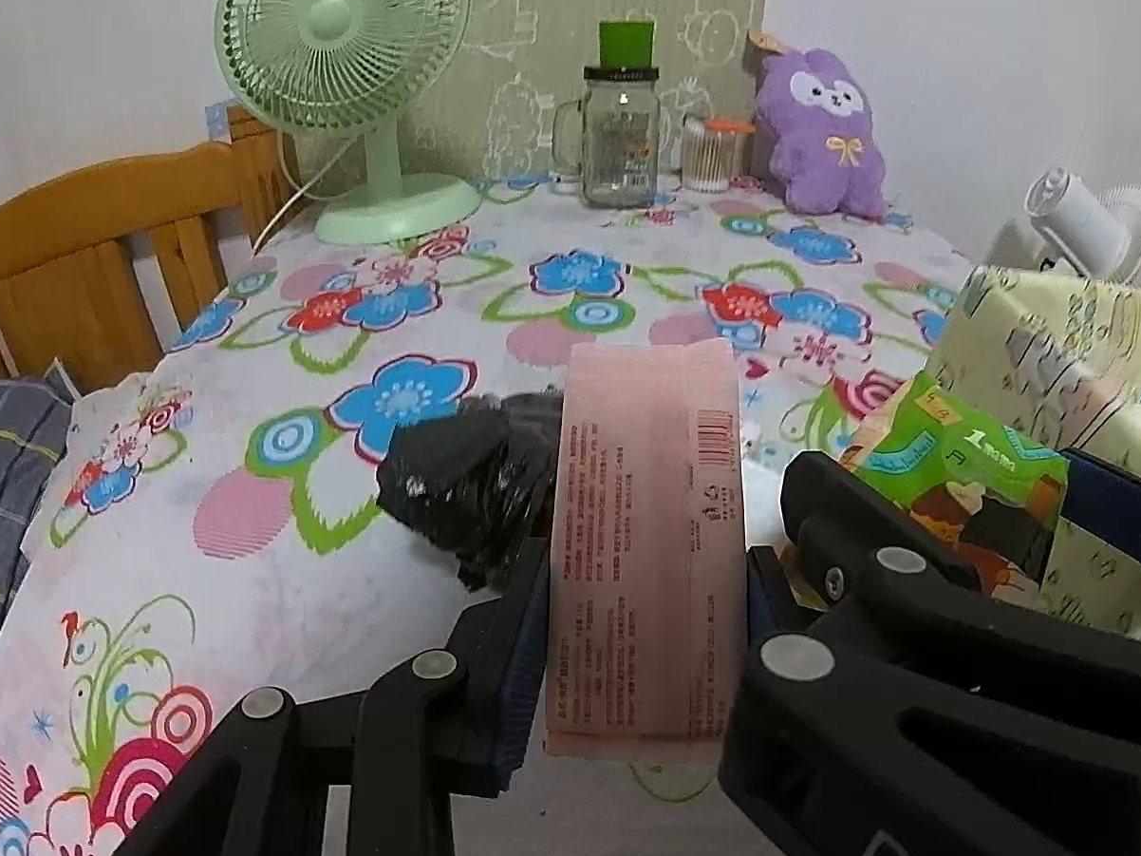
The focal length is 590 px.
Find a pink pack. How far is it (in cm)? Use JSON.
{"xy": [645, 550], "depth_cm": 10.9}
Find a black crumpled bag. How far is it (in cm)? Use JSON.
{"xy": [473, 493], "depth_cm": 18.1}
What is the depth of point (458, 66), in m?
0.549
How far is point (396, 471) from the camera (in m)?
0.172
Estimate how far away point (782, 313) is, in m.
0.384
